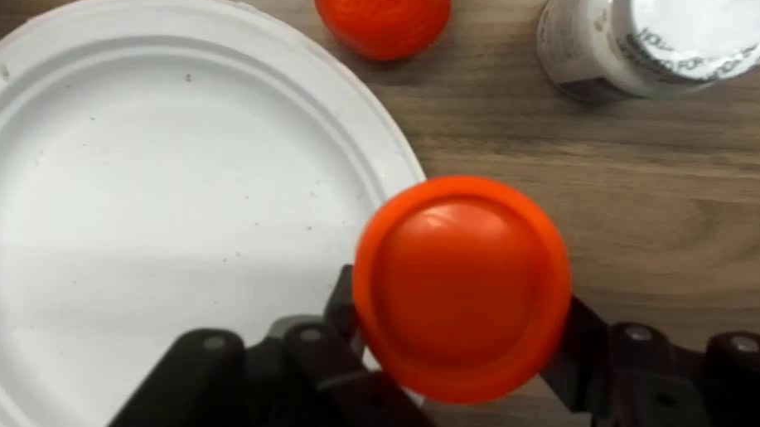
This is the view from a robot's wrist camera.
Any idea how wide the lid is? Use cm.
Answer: 5.3 centimeters
